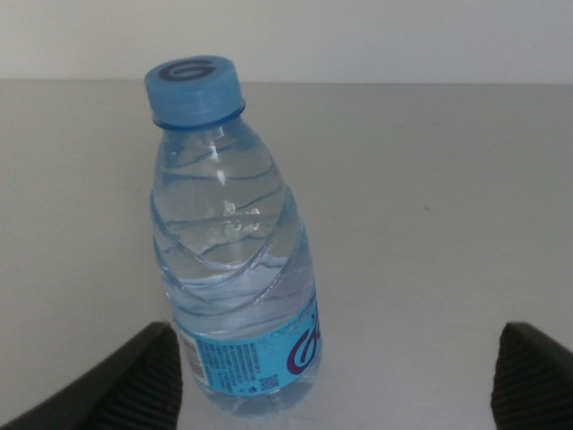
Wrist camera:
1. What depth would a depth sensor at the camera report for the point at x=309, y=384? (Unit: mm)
around 264 millimeters
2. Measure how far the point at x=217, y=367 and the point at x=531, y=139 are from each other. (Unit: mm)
around 342 millimeters
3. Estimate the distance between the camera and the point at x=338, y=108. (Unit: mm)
around 523 millimeters
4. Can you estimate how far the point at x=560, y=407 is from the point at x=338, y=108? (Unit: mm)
around 456 millimeters
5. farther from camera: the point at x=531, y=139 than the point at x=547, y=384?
yes
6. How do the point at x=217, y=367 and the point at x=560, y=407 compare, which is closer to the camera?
the point at x=560, y=407
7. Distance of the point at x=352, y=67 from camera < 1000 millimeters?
yes
